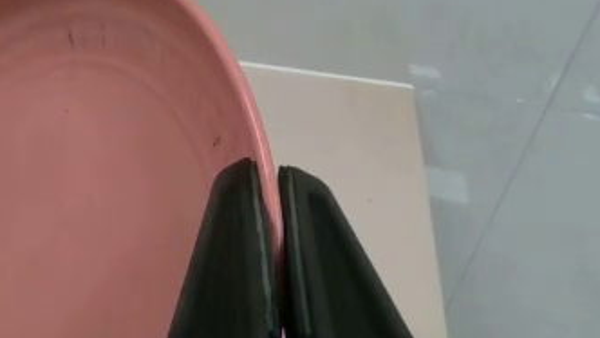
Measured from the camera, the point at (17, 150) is 161 millimetres away.
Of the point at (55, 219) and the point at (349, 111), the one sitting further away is the point at (349, 111).
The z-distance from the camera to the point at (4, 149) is 163 millimetres.
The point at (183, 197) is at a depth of 136 millimetres.
